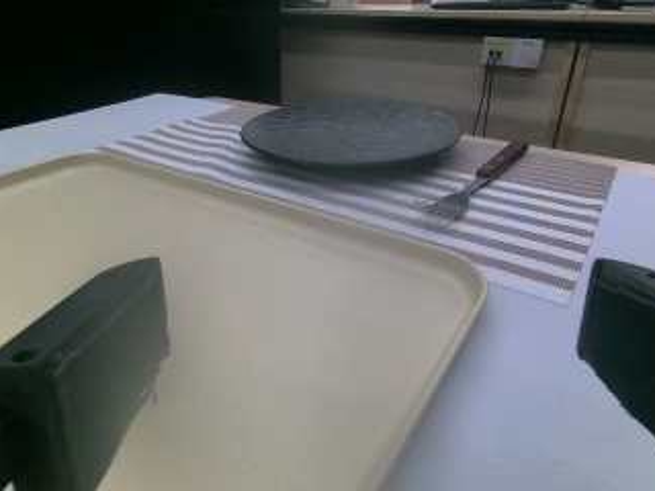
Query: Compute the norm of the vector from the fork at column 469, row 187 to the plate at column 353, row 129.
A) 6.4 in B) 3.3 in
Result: A
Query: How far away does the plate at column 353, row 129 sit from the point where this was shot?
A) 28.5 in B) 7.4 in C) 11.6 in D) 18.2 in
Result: D
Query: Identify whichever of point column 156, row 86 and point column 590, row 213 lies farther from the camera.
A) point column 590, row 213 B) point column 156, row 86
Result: B
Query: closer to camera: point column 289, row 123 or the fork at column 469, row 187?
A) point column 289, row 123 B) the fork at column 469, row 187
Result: B
